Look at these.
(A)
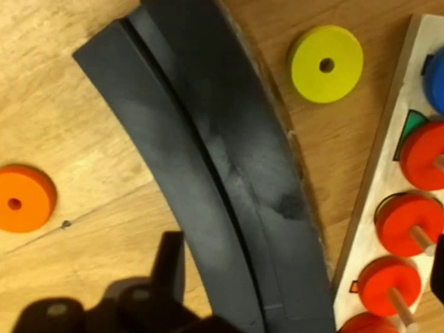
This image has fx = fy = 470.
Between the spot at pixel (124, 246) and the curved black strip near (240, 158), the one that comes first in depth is the curved black strip near (240, 158).
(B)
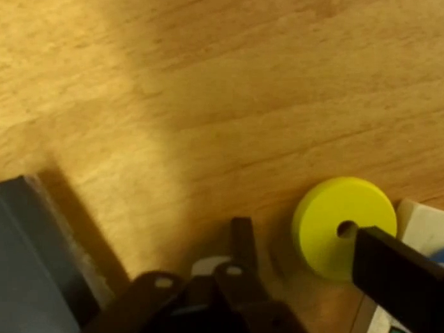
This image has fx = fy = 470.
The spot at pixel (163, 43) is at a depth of 160 mm.
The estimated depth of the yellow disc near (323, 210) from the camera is 163 mm.
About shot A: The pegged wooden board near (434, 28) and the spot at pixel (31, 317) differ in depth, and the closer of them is the spot at pixel (31, 317).
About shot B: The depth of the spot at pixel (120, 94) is 161 mm.
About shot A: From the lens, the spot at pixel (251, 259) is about 228 mm away.
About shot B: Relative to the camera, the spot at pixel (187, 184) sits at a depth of 167 mm.
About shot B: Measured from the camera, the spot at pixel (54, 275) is 131 mm away.
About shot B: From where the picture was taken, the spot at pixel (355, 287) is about 178 mm away.
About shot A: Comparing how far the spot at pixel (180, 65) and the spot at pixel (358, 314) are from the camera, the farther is the spot at pixel (358, 314).
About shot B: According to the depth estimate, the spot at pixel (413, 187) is 175 mm from the camera.
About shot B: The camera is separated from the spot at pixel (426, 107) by 171 mm.
